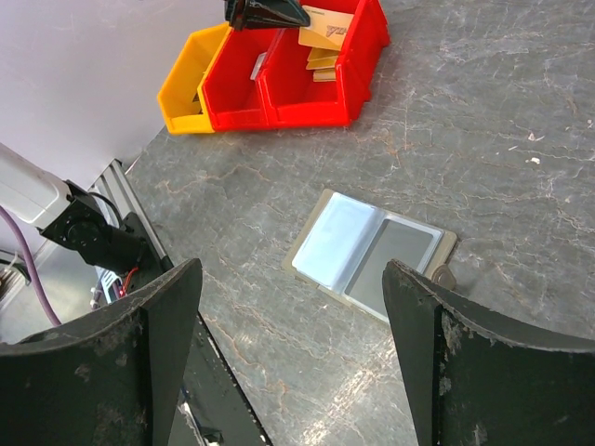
Give the 3D distance separating the spot at (484, 103) and the spot at (565, 318).
Roughly 21.8 centimetres.
checking depth order, the spot at (75, 374) or the spot at (215, 299) nearer the camera?
The nearer one is the spot at (75, 374).
Depth to the spot at (506, 391), please.
It's roughly 6.4 centimetres from the lens.
Less than 50 centimetres from the camera: is that where the spot at (582, 263) is?
yes
distance camera the spot at (565, 318)
Its depth is about 26.0 centimetres.
From where this photo was taken, how far away is the spot at (275, 132)?
52.6 centimetres or so.
